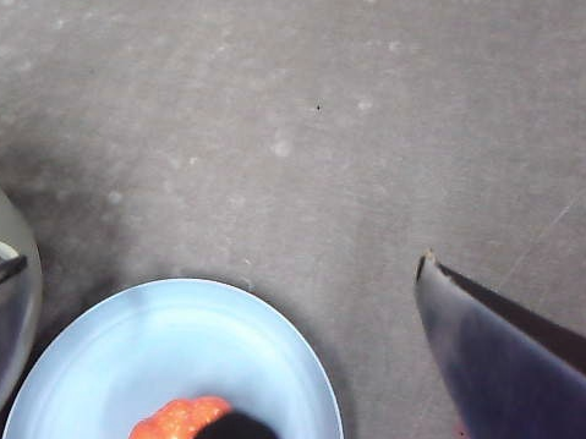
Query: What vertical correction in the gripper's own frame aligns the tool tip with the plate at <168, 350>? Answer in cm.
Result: Down by 17.9 centimeters.
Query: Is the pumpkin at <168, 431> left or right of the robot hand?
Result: Left.
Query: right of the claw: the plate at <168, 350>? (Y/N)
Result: N.
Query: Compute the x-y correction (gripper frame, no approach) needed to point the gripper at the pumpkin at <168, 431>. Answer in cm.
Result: Left by 3.0 centimeters / down by 16.4 centimeters.
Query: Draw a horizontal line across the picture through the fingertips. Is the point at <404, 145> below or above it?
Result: Above.
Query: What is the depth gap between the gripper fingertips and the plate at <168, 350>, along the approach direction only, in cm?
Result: 18.6 centimeters.
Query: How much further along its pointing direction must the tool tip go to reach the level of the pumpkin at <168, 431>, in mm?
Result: 106 millimeters.
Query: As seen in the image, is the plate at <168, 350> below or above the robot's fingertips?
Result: Below.
